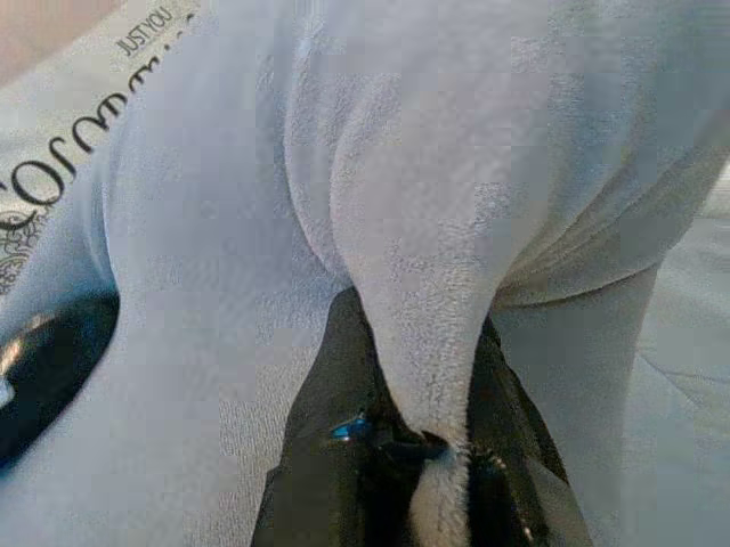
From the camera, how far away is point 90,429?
11.5cm

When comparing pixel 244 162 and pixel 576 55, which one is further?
pixel 244 162

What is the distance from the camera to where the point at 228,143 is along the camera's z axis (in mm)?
110

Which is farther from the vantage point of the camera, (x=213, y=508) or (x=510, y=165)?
(x=213, y=508)

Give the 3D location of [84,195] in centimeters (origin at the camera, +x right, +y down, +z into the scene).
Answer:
(-8.1, -2.2, 13.5)

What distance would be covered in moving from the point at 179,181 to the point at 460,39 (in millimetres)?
79

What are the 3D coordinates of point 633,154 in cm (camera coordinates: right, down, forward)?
(4.3, -1.9, 7.5)

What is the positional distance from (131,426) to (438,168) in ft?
0.294

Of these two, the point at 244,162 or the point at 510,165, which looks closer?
the point at 510,165

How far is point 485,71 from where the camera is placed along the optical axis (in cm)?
6.7

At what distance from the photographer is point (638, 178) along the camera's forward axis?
79 millimetres

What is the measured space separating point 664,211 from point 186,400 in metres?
0.106

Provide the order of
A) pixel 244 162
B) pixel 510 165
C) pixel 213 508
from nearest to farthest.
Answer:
pixel 510 165 < pixel 213 508 < pixel 244 162

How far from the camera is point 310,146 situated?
9.3 centimetres

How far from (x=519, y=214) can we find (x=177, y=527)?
0.084m

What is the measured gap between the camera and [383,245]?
0.069m

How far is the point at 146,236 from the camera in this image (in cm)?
12.3

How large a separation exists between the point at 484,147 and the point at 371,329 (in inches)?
1.19

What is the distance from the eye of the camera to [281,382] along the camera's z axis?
0.097 metres

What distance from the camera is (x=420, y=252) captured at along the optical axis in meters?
0.064

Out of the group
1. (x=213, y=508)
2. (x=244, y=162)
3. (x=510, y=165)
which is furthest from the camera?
(x=244, y=162)

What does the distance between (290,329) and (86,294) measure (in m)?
0.078

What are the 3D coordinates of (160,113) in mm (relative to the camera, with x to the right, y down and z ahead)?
(-54, -43, 125)
